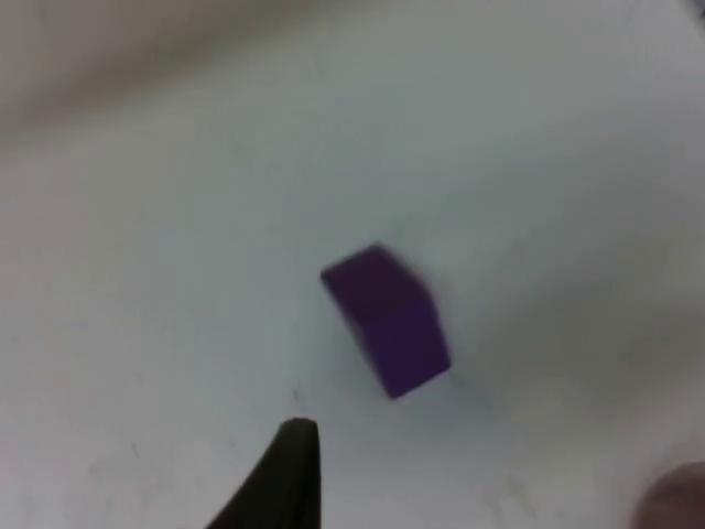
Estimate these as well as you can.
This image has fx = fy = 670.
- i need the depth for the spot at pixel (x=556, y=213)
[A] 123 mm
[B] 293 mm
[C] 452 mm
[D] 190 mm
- B
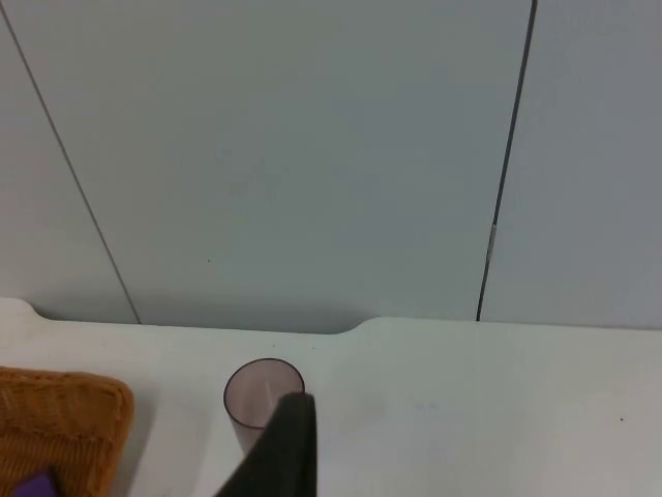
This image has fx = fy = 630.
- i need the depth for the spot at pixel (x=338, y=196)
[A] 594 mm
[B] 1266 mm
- A
